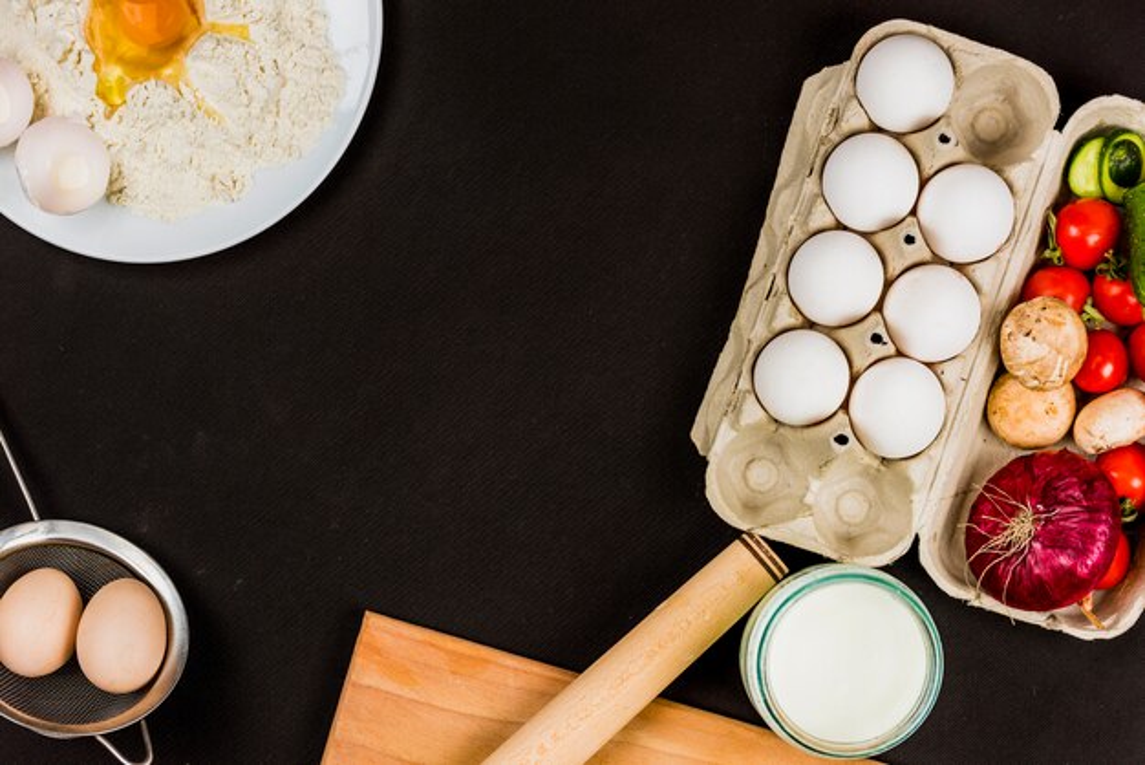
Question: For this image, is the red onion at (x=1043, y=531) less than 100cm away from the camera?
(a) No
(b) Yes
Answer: b

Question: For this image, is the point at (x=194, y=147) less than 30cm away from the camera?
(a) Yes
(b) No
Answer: b

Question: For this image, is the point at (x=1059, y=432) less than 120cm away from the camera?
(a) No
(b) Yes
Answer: b

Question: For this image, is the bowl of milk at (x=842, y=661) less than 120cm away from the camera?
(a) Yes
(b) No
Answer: a

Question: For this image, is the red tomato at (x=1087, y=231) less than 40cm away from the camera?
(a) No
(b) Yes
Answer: a

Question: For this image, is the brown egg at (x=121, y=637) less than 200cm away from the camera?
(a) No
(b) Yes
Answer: b

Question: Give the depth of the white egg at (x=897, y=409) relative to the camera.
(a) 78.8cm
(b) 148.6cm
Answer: a

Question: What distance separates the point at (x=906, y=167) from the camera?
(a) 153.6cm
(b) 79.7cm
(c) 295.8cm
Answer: b

